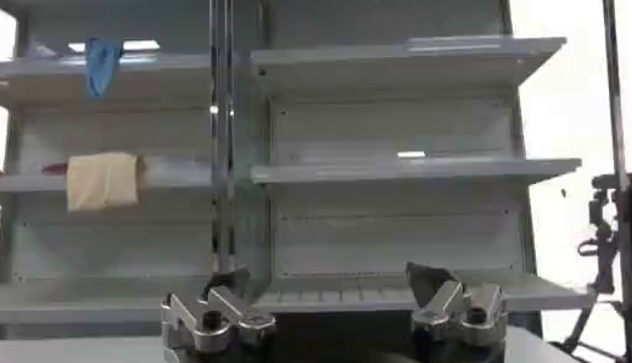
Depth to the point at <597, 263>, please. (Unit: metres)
1.35 m
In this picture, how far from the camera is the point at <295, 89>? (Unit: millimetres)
1422 mm
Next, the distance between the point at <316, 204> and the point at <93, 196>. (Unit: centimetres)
71 cm
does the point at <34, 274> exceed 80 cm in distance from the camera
yep
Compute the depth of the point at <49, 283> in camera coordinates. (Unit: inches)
55 in
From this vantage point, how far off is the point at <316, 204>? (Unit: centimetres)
146 cm
